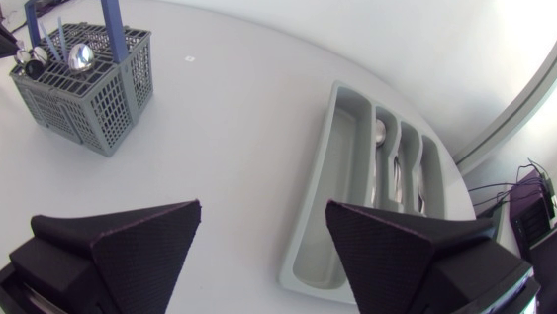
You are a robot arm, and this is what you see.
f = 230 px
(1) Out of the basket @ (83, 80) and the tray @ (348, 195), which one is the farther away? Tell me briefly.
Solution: Depth comparison of the basket @ (83, 80) and the tray @ (348, 195): the farther is the tray.
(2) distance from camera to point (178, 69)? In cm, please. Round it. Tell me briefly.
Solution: The estimated depth of point (178, 69) from the camera is 38 cm.
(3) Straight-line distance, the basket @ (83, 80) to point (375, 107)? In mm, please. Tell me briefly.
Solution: The basket @ (83, 80) and point (375, 107) are 458 mm apart.
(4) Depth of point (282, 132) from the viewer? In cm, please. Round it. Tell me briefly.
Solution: Measured from the camera, point (282, 132) is 37 cm away.
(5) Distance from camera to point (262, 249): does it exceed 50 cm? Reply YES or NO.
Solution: NO.
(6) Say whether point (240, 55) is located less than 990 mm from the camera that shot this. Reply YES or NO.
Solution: YES.
